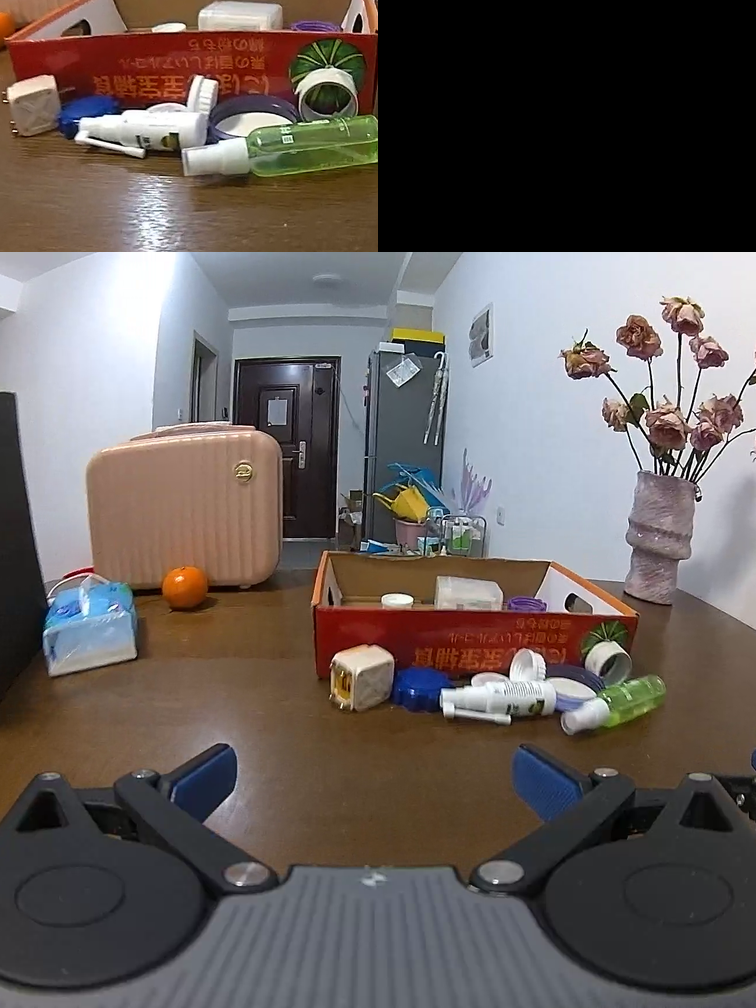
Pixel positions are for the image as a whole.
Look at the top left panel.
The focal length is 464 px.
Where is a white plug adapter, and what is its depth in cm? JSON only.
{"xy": [33, 105], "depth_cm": 35.3}
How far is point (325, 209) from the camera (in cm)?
26.1
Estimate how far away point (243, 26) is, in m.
0.48
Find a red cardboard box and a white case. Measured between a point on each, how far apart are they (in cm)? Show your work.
Red cardboard box: at (166, 74), depth ~ 36.2 cm
White case: at (241, 16), depth ~ 48.3 cm
Gap in the image plane ~ 10.5 cm
Depth gap = 48.3 - 36.2 = 12.1 cm
Distance = sqrt(gap in the image plane**2 + depth gap**2) = sqrt(10.5**2 + 12.1**2) = 16.0 cm
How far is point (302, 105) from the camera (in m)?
0.33
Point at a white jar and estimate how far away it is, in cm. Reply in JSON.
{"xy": [325, 92], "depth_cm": 32.7}
